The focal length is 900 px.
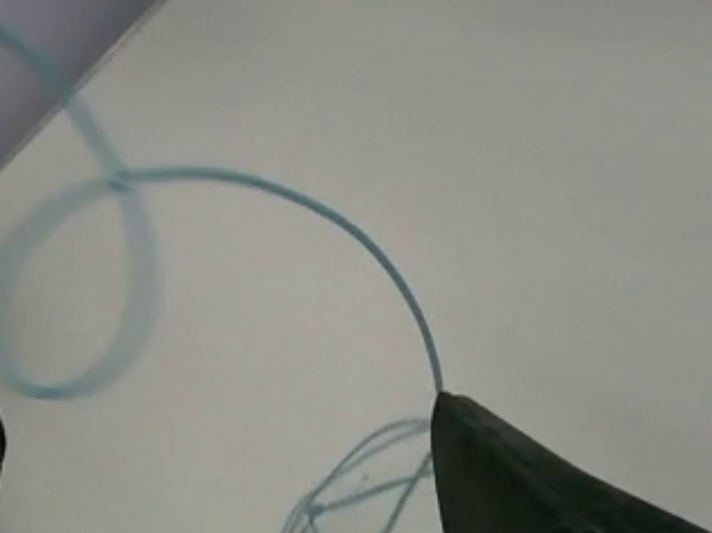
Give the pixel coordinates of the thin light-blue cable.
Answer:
(119,175)

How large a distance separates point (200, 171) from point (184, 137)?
0.129 ft

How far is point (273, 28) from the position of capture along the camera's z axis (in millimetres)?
632

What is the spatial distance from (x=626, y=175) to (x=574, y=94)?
0.06 metres

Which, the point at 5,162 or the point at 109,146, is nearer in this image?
the point at 109,146

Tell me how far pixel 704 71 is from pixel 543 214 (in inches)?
4.14

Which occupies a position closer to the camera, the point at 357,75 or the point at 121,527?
the point at 121,527

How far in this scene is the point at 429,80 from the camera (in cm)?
53.6

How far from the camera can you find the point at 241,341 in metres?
0.48

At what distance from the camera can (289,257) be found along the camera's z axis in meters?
0.50

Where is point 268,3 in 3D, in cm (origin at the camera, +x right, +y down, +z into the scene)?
(-6.4, -19.0, 65.2)

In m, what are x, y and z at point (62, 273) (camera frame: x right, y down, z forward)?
(-0.195, 0.004, 0.577)

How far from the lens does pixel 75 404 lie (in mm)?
504

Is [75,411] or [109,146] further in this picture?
[109,146]

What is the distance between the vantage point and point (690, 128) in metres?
0.45

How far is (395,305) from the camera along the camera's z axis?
0.45 meters

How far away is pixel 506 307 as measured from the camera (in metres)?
0.43
